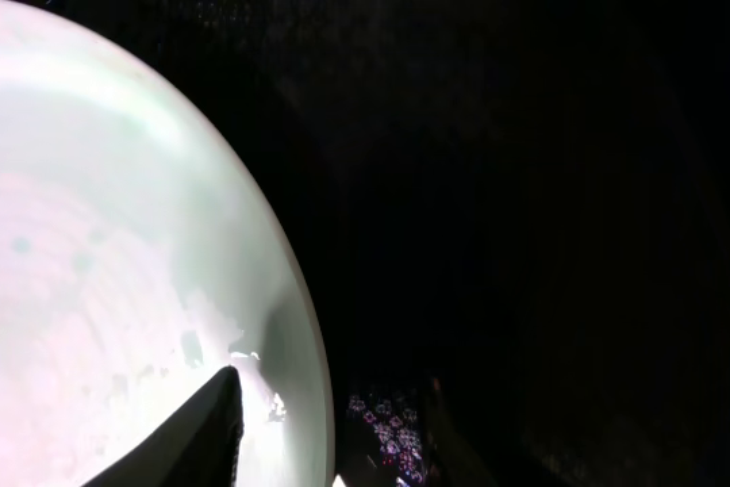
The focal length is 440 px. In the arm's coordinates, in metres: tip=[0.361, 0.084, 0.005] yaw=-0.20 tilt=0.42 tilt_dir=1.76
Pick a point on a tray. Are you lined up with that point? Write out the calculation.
Tray: pixel (96, 271)
Spot straight below the gripper: (325, 391)
Offset right in the image: about -0.064 m
Offset up in the image: about 0.026 m
Image right, in the arm's axes = (cos(yaw), sin(yaw)) = (cos(-0.20), sin(-0.20)) = (0.980, -0.199)
Image up, in the arm's axes = (-sin(yaw), cos(yaw)) = (0.199, 0.980)
Move = offset right * image right + offset up * image up = -0.064 * (0.980, -0.199) + 0.026 * (0.199, 0.980) = (-0.058, 0.038) m
Target = tip + move = (0.361, 0.084) + (-0.058, 0.038) = (0.303, 0.122) m
Length of the move = sqrt((-0.058)^2 + 0.038^2) = 0.069 m
Lined up (within 0.02 m)? 0.069 >= 0.02, so no
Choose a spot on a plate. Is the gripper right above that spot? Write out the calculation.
Plate: pixel (54, 271)
Spot straight below the gripper: (325, 391)
Offset right in the image: about -0.079 m
Offset up in the image: about 0.025 m
Image right, in the arm's axes = (cos(yaw), sin(yaw)) = (cos(-0.20), sin(-0.20)) = (0.980, -0.199)
Image up, in the arm's axes = (-sin(yaw), cos(yaw)) = (0.199, 0.980)
Move = offset right * image right + offset up * image up = -0.079 * (0.980, -0.199) + 0.025 * (0.199, 0.980) = (-0.072, 0.040) m
Target = tip + move = (0.361, 0.084) + (-0.072, 0.040) = (0.289, 0.124) m
Length of the move = sqrt((-0.072)^2 + 0.040^2) = 0.082 m
Lined up (within 0.02 m)? 0.082 >= 0.02, so no
